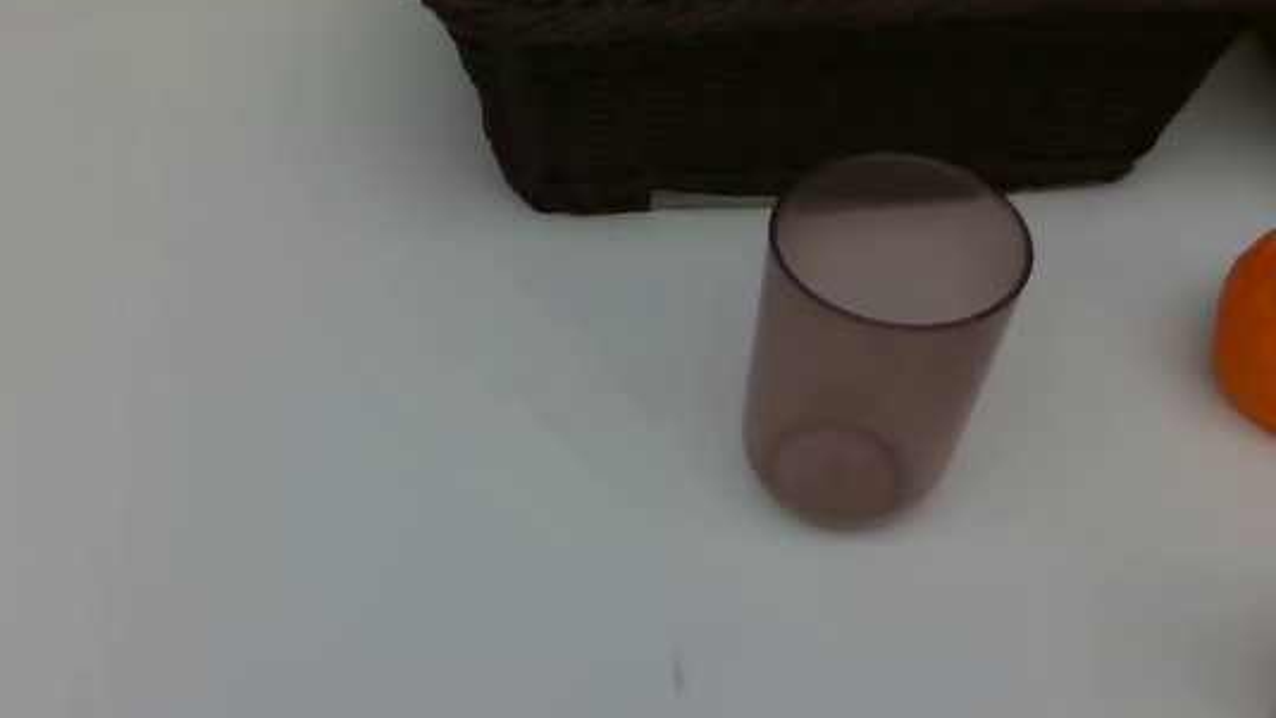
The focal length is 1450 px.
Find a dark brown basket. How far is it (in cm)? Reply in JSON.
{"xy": [824, 103], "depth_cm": 49.3}
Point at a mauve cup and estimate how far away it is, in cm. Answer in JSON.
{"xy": [886, 339], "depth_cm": 37.5}
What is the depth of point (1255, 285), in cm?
46.5
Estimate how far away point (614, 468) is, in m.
0.469
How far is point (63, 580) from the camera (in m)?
0.444
